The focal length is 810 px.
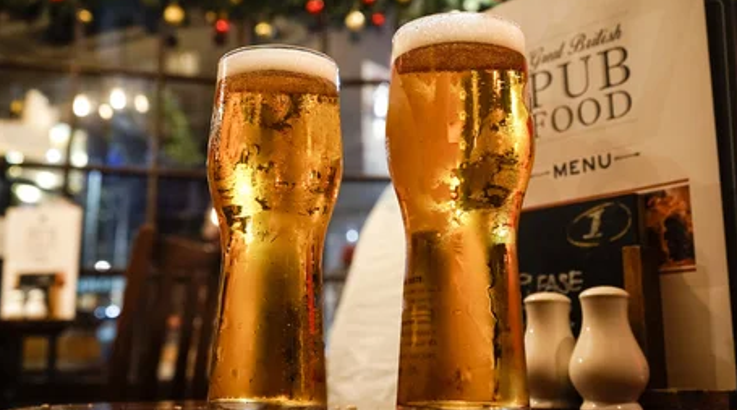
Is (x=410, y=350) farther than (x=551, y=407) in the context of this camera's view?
No

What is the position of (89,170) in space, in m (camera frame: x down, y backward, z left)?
(-0.17, -3.97, 1.37)

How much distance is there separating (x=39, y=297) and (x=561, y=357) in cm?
330

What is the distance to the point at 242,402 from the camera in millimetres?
562

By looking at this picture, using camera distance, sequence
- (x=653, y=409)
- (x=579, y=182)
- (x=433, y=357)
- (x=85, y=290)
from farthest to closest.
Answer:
(x=85, y=290)
(x=579, y=182)
(x=653, y=409)
(x=433, y=357)

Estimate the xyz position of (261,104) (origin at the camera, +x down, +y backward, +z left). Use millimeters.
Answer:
(-74, -599, 79)

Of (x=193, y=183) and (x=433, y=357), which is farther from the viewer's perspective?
(x=193, y=183)

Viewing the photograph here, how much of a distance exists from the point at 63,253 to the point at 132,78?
964 mm

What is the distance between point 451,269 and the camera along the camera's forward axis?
547mm

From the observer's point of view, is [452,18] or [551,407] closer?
[452,18]

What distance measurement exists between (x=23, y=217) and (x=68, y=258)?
29 cm

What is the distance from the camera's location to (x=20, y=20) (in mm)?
3996

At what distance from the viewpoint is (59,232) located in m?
3.83

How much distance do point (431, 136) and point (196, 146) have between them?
3.72m

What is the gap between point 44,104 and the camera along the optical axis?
3.98 meters

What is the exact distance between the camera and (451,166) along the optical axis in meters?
0.56

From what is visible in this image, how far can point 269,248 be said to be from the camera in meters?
0.60

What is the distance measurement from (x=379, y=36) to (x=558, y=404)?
12.2ft

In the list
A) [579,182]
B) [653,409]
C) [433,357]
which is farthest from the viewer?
[579,182]

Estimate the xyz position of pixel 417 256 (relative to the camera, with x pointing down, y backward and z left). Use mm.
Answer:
(36, -569, -34)

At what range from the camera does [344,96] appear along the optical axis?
14.3 feet

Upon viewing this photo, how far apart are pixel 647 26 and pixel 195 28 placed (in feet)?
12.1

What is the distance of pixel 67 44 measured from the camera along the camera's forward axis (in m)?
4.07
